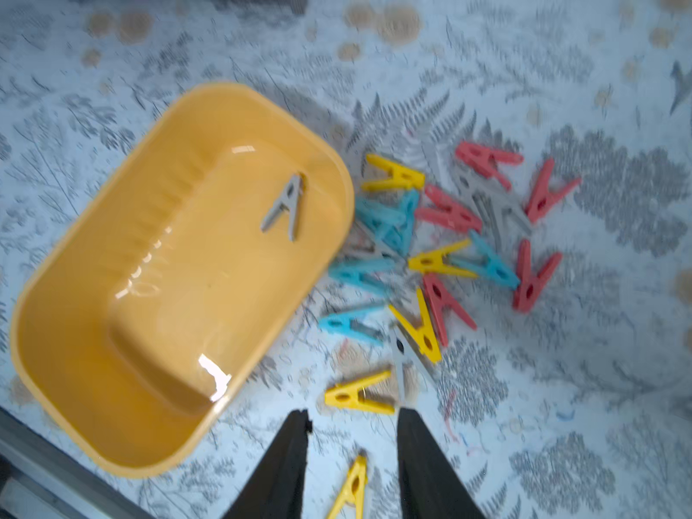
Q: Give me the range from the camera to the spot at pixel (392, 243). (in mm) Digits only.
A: 247
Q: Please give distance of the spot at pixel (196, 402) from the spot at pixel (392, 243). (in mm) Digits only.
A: 208
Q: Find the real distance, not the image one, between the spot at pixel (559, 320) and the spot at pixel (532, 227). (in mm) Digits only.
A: 74
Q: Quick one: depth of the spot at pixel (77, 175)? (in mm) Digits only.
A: 296
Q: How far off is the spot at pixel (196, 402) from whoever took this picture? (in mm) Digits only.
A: 249
